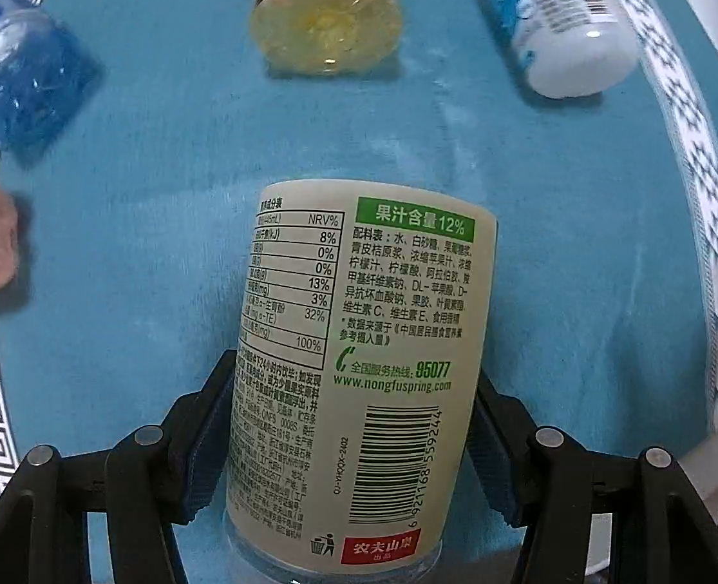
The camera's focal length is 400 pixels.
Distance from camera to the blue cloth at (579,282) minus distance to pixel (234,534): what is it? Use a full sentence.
Behind pixel (234,534), at a greater camera distance, sits the blue cloth at (579,282), by 85 mm.
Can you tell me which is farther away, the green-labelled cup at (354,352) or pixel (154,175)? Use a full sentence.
Looking at the green-labelled cup at (354,352) and pixel (154,175), the one further back is pixel (154,175).
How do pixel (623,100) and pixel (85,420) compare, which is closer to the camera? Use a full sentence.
Pixel (623,100) and pixel (85,420) differ in depth, and the closer of them is pixel (85,420).
